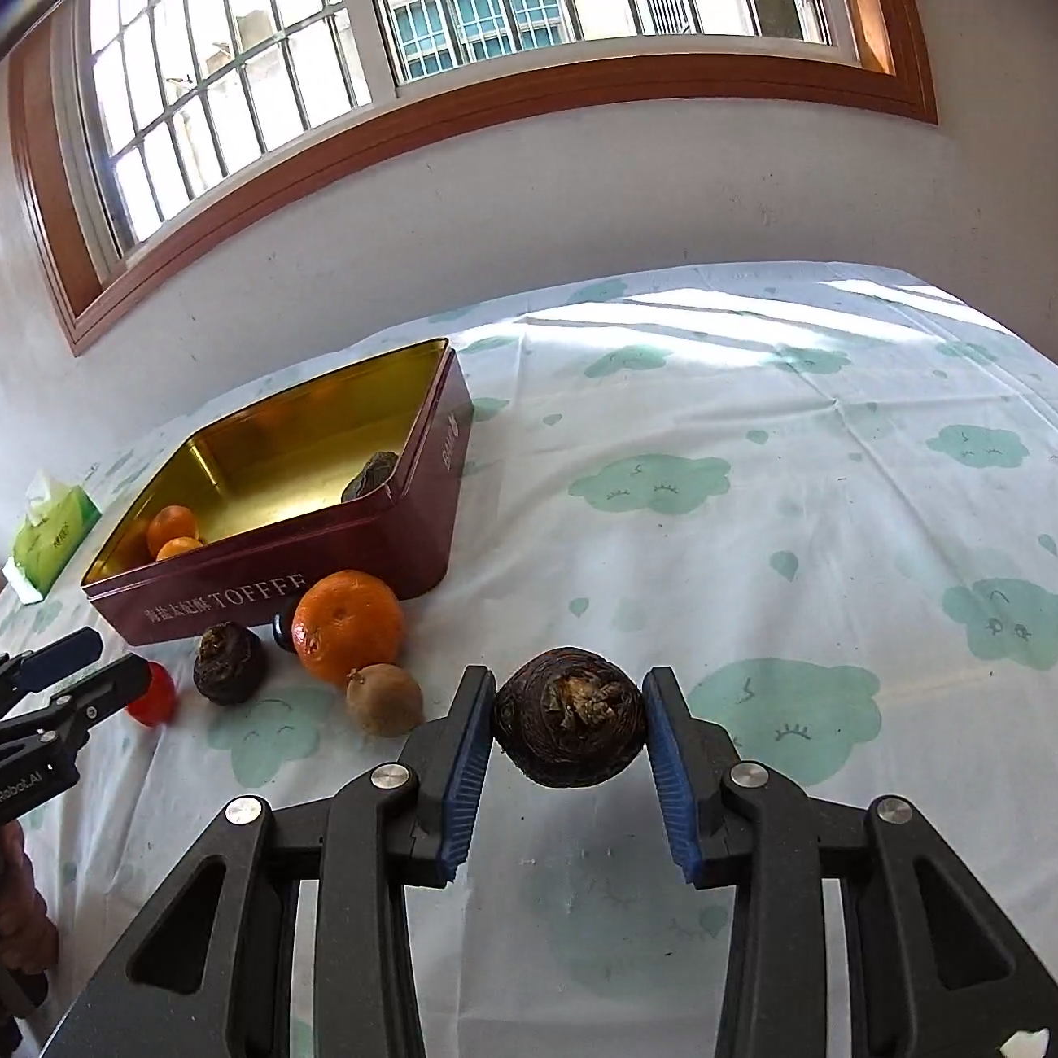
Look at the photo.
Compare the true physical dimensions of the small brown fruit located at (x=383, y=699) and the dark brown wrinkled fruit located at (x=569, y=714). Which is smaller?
small brown fruit
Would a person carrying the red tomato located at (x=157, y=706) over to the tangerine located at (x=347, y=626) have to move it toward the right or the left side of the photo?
right
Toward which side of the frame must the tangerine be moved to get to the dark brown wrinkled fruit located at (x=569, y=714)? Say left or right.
right
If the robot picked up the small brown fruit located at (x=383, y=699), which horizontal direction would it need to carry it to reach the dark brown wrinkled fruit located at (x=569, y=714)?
right
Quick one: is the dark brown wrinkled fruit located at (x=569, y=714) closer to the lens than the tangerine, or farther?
closer
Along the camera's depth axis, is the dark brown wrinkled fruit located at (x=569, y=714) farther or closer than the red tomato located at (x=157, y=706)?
closer
